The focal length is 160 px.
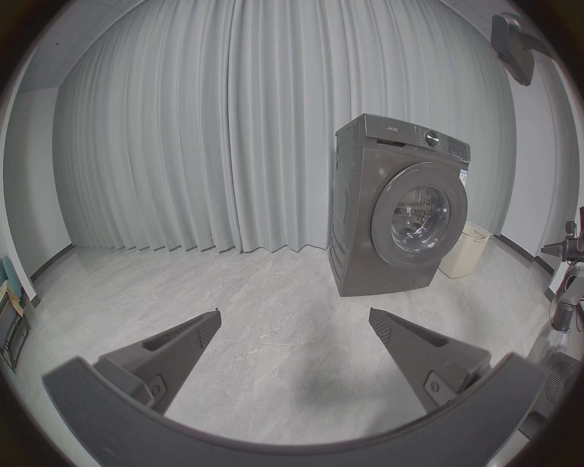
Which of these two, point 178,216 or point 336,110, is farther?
point 178,216

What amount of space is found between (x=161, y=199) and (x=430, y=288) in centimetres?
207.4

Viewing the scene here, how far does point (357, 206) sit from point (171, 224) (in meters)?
1.440

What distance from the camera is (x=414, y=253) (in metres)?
0.643

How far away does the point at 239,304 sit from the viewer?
76.3 centimetres

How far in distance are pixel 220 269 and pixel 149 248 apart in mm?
1015

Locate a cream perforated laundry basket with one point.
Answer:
[466, 249]

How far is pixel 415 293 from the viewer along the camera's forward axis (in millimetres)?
742

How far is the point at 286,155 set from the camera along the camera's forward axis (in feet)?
3.080

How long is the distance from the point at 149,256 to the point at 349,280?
166.3cm

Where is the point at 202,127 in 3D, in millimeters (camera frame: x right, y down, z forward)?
(-565, -676, 806)

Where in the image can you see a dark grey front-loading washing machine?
(399,206)

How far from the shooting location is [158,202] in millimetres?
1050

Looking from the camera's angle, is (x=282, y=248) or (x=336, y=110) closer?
(x=336, y=110)

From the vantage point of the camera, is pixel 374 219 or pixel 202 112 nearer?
pixel 374 219

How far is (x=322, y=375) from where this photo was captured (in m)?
0.441

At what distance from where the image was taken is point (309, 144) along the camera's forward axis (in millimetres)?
934

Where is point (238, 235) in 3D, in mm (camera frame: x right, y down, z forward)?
(-391, 21, 1137)

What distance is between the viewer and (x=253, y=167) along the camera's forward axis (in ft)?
3.226
